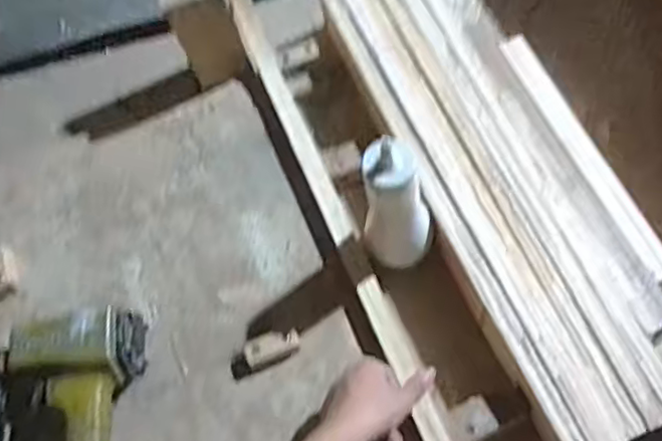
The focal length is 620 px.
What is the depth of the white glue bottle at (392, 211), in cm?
56.9
